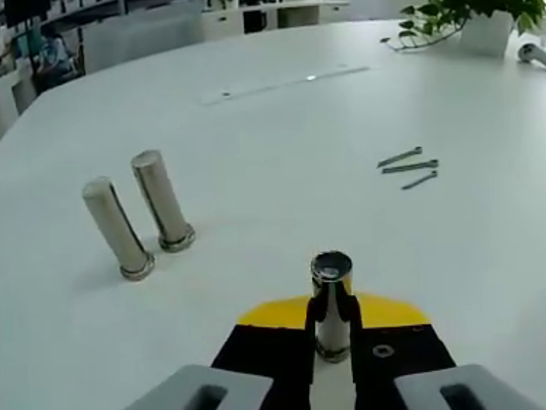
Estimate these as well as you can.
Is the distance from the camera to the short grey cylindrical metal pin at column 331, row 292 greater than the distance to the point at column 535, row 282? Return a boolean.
False
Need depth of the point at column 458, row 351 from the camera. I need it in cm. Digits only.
11.9
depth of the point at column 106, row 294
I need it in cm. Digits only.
17.3
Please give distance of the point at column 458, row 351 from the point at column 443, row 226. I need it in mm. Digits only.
92
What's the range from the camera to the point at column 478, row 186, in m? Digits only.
0.208
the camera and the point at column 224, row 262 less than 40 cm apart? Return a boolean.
True
